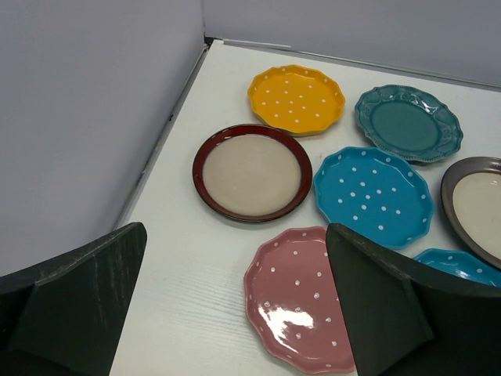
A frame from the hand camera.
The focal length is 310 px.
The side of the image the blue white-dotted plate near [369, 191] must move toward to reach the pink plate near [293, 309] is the left.
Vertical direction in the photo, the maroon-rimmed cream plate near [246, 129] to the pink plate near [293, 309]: down.
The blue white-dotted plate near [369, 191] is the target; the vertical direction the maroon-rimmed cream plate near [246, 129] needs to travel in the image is down.
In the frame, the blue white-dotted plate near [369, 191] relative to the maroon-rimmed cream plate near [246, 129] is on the right.
